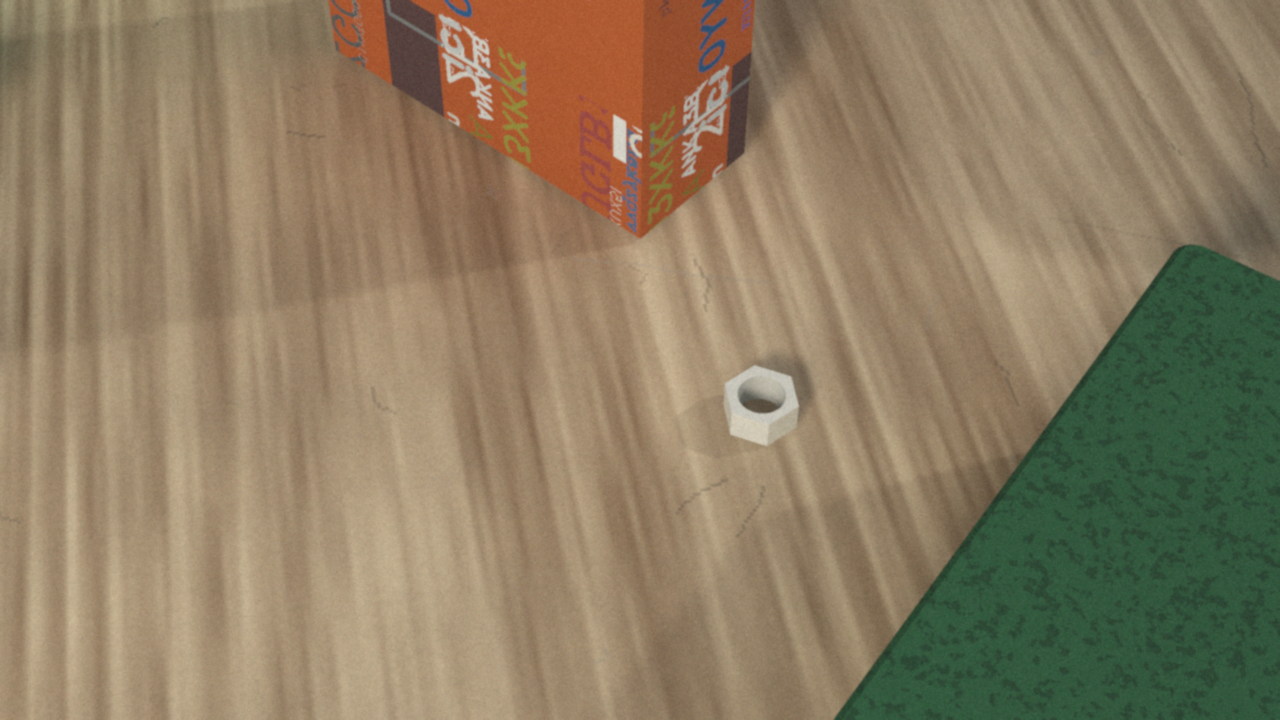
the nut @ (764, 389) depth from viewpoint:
27.1 cm.
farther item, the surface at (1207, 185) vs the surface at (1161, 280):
The surface at (1207, 185).
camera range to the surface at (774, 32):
32.7 cm.
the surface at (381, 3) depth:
30.3 cm.
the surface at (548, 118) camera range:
29.0 cm.
